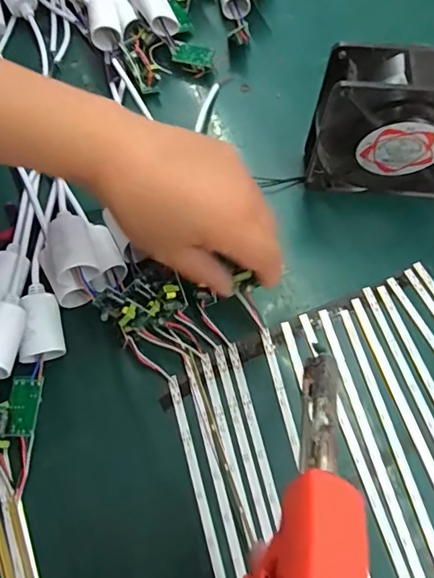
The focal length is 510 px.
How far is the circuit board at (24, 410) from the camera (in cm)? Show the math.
Endpoints: (27, 376), (21, 437)
Actual size ≈ 4.0 cm
Size in pixels = √((27 − 21)² + (437 − 376)²) = 61 px
Distance = focal length × actual size ÷ size in pixels = 510 × 4.0 ÷ 61 = 33.4 cm
